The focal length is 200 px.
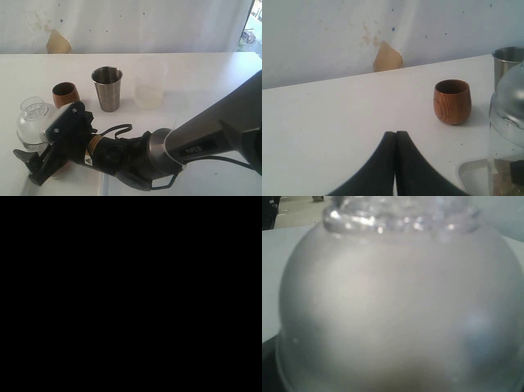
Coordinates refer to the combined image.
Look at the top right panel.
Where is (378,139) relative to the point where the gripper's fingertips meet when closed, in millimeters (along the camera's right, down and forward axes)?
(-30, 71, 288)

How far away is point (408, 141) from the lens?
0.10 meters

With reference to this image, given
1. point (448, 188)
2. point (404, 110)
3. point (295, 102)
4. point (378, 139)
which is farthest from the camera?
point (295, 102)

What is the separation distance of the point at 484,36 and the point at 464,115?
18.21 inches

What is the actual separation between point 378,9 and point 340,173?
0.52 m

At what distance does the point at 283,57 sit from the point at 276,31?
9.1 centimetres

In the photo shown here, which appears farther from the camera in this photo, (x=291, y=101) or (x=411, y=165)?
(x=291, y=101)

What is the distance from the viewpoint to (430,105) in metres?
0.49

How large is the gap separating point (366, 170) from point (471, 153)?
0.32m

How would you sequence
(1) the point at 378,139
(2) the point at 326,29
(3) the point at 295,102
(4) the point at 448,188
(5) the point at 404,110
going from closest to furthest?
1. (4) the point at 448,188
2. (1) the point at 378,139
3. (5) the point at 404,110
4. (3) the point at 295,102
5. (2) the point at 326,29

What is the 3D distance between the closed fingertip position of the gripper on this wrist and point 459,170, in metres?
0.24

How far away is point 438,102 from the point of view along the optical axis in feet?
1.30

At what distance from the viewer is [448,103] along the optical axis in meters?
0.38

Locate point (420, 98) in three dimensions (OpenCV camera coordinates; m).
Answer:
(0.075, 0.024, 0.528)

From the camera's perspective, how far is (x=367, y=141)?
40.8cm

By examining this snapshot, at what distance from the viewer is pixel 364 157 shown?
1.217ft

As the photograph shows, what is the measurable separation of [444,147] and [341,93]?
1.209 feet

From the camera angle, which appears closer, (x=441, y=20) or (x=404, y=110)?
(x=404, y=110)

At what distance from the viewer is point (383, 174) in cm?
7.3

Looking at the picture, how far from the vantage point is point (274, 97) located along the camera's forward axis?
0.66 meters

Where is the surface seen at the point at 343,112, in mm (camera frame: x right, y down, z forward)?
(-125, 61, 520)

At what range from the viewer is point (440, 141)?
37.9 cm

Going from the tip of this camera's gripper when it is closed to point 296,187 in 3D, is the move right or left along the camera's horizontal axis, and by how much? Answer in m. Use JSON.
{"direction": "left", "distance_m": 0.159}

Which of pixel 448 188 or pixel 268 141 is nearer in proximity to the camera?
pixel 448 188

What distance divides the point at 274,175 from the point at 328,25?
1.604 ft

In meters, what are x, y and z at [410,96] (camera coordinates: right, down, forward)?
(0.050, 0.020, 0.546)

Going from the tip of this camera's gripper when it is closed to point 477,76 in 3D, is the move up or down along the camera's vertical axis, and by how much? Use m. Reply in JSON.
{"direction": "up", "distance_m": 0.067}
